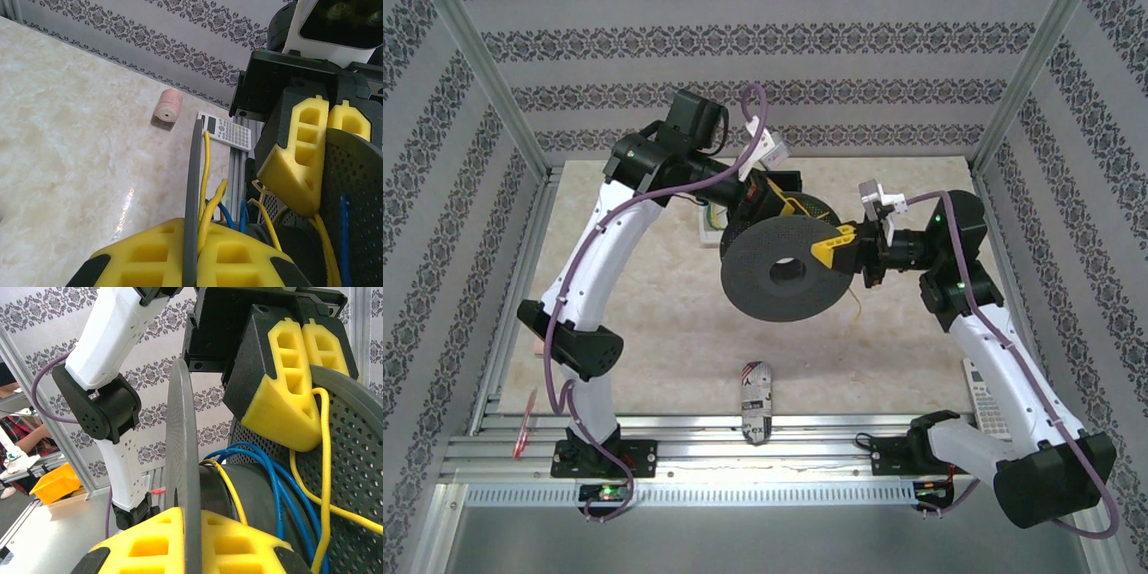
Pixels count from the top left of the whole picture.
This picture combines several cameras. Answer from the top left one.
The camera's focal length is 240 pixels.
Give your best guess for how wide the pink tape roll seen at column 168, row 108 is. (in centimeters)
Roughly 5.4 centimeters.

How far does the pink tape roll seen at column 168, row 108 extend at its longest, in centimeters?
Roughly 8.0 centimeters.

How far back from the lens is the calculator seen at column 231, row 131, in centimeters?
Roughly 66.4 centimeters from the viewpoint.

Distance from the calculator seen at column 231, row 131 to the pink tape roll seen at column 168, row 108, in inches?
Around 8.5 inches, point to point.

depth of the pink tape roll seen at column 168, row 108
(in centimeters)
Estimated at 53.4 centimeters.

